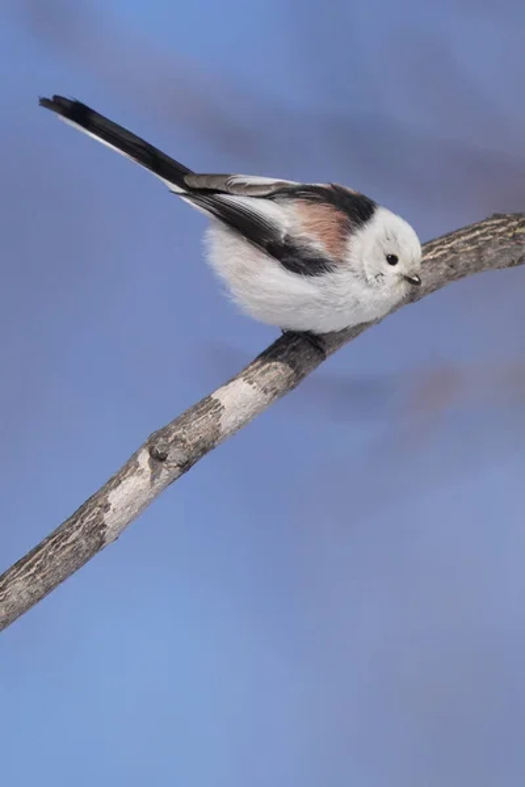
Grasp planning: width of the long-tailed tit (centimetres)? Roughly is fine. Tell me briefly.
Answer: Around 5 cm across.
Need depth of the long-tailed tit from the camera. In centimetres, please. Roughly is fine. Tell me briefly.
Answer: Approximately 49 cm.
The long-tailed tit, length end to end (centimetres)? Roughly is fine. Tell me briefly.
Answer: Around 14 cm, longest side.
